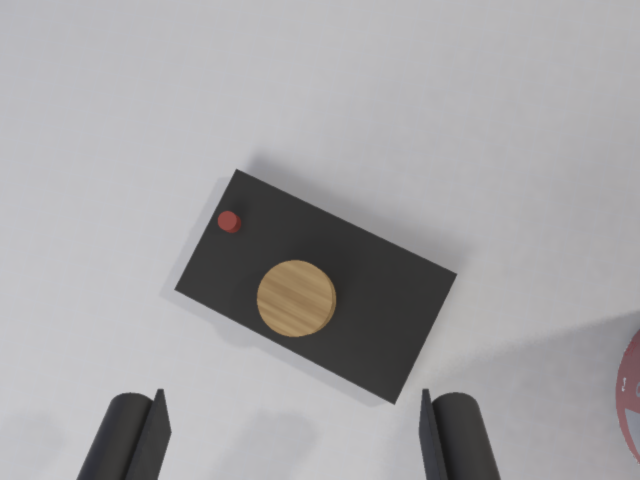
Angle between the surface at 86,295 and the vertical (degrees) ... 90
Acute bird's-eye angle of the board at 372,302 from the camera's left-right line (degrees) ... 27
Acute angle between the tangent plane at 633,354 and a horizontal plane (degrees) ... 90
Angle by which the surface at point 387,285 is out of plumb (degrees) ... 90
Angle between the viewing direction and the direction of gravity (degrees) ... 10
